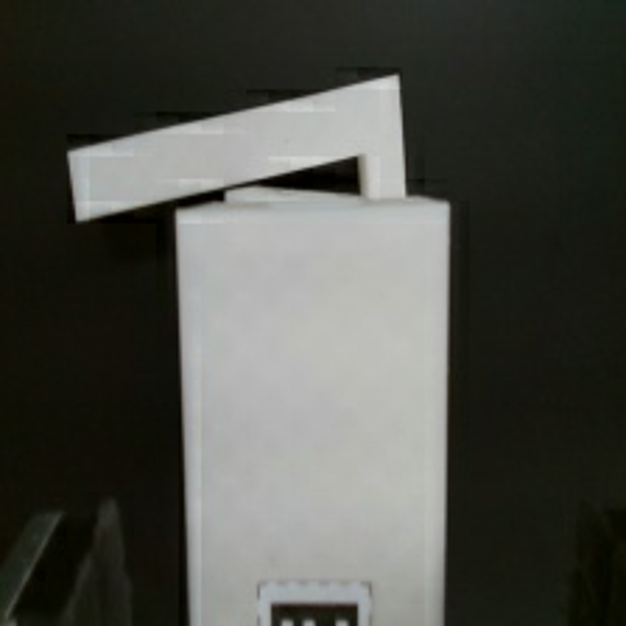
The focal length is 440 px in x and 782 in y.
How long would a straight line from the cabinet at (308, 364) to the point at (339, 484) be?
I get 17 mm.
How long would a straight line from the point at (219, 213) to the point at (261, 339) be?
I get 18 mm.
How long would a straight line from the point at (210, 565) to the point at (241, 451) be?
I get 17 mm.
How long would a straight line from the point at (261, 507) to the point at (356, 375) be?
I get 28 mm.
how far away is the cabinet at (308, 364) from the camera in this shot
The cabinet at (308, 364) sits about 99 mm away.
what is distance of the point at (241, 451) to the camera
The point at (241, 451) sits about 100 mm away.
How far into the scene is the point at (261, 339), counting from the camera?
Maybe 98 mm.
What's the camera's distance to the point at (219, 213)?
Depth: 96 mm.
